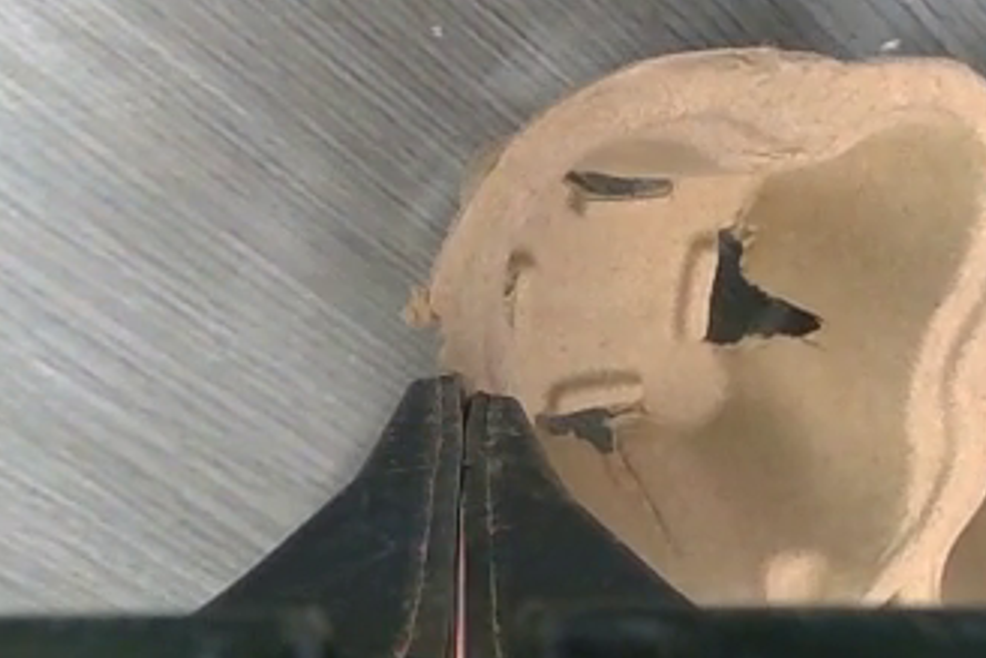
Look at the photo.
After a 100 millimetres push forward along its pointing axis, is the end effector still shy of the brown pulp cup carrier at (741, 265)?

no

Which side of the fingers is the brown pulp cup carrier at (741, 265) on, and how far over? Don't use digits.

right: forty-eight millimetres

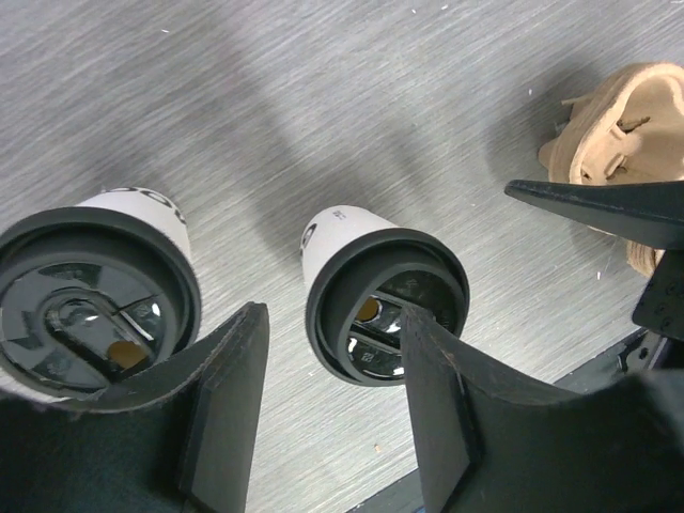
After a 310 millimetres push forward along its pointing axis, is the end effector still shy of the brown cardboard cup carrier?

no

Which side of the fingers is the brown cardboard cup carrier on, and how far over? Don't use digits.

right: two hundred nineteen millimetres

